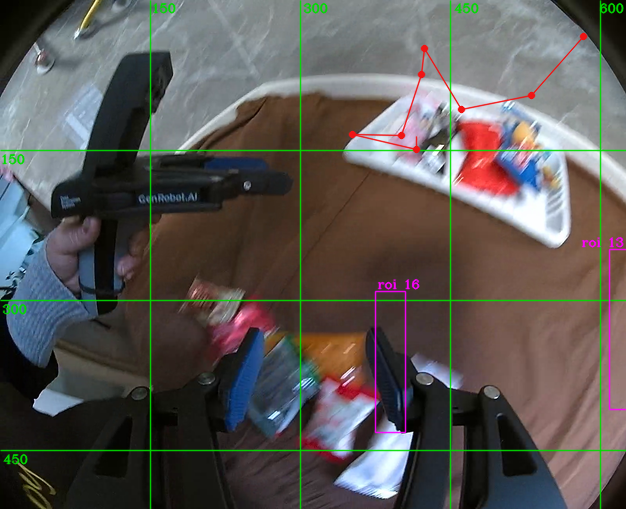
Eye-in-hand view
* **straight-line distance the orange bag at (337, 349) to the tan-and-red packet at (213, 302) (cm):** 14.7
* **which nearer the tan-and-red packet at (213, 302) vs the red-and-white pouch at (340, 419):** red-and-white pouch
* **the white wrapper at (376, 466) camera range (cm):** 12.3
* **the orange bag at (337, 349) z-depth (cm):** 18.8
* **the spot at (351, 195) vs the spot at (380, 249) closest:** spot at (380, 249)
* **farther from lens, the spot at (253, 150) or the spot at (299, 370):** spot at (253, 150)
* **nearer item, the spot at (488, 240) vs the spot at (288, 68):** spot at (488, 240)
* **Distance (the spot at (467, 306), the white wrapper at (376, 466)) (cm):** 14.4
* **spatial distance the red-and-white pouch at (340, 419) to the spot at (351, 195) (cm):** 22.6
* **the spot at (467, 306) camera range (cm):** 16.9
